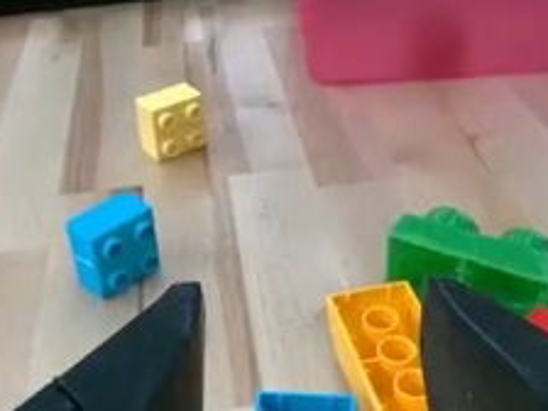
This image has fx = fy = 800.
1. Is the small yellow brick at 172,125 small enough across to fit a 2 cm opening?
no
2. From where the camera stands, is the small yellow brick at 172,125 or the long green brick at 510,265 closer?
the long green brick
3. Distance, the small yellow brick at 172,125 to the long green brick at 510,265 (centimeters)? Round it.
20 cm
